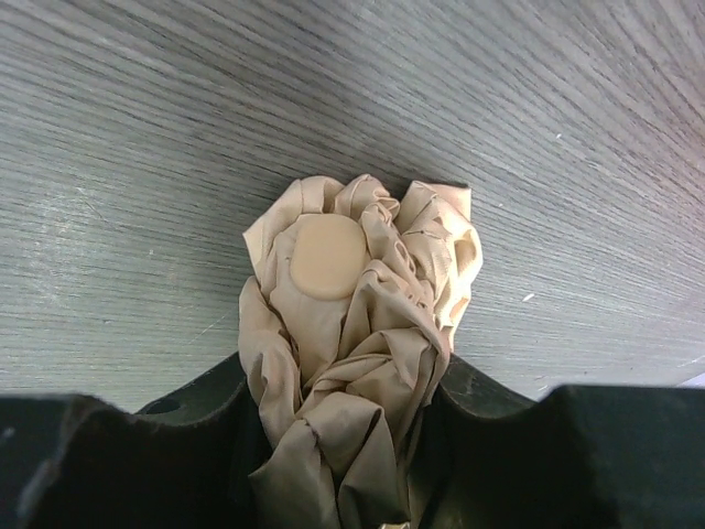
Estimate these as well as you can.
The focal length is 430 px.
In this image, the spot at pixel (590, 364) is behind the spot at pixel (11, 112) by roughly 10 inches.
In camera coordinates, the spot at pixel (104, 38) has a depth of 3 inches.
Measured in 3D, the distance from the spot at pixel (11, 112) to the spot at pixel (281, 30) is 2 inches.
The spot at pixel (447, 135) appears at a camera distance of 4 inches.
The spot at pixel (158, 51) is at a depth of 3 inches.
